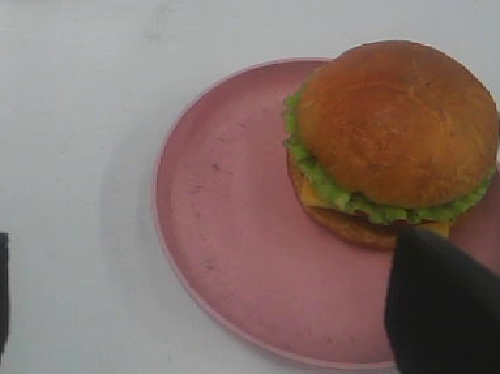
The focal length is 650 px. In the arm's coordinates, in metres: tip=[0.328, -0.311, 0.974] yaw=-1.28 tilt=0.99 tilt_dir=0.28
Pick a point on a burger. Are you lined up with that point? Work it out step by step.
Burger: at (396, 140)
Going straight down, the gripper lands: below the picture
Offset right in the picture ≈ 0.103 m
Offset up in the picture ≈ 0.130 m
Picture right, in the arm's axes = (cos(yaw), sin(yaw)) = (cos(-1.28), sin(-1.28)) = (0.287, -0.958)
Picture up, in the arm's axes = (-sin(yaw), cos(yaw)) = (0.958, 0.287)
Move = offset right × picture right + offset up × picture up = 0.103 × (0.287, -0.958) + 0.130 × (0.958, 0.287) = (0.154, -0.061) m
New position = tip + move = (0.328, -0.311) + (0.154, -0.061) = (0.482, -0.372) m
Distance to move = √(0.154² + (-0.061)²) = 0.166 m
Lined up (within 0.02 m)? 0.166 ≥ 0.02, so no
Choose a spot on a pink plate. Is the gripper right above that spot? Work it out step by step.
Pink plate: at (233, 226)
Going straight down, the gripper lands: below the picture
Offset right in the picture ≈ 0.028 m
Offset up in the picture ≈ 0.126 m
Picture right, in the arm's axes = (cos(yaw), sin(yaw)) = (cos(-1.28), sin(-1.28)) = (0.287, -0.958)
Picture up, in the arm's axes = (-sin(yaw), cos(yaw)) = (0.958, 0.287)
Move = offset right × picture right + offset up × picture up = 0.028 × (0.287, -0.958) + 0.126 × (0.958, 0.287) = (0.129, 0.009) m
New position = tip + move = (0.328, -0.311) + (0.129, 0.009) = (0.457, -0.302) m
Distance to move = √(0.129² + 0.009²) = 0.129 m
Lined up (within 0.02 m)? 0.129 ≥ 0.02, so no
